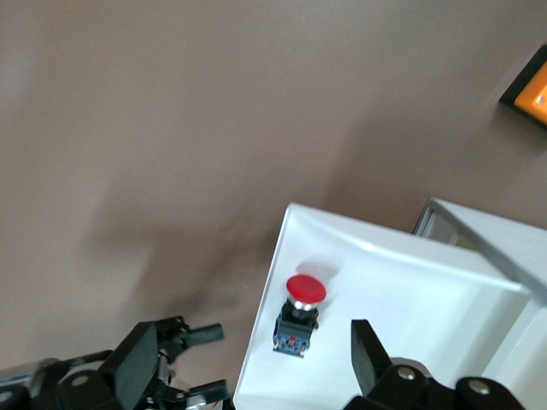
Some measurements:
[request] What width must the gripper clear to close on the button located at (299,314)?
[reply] Roughly 38 millimetres.
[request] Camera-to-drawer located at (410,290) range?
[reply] Roughly 326 millimetres.
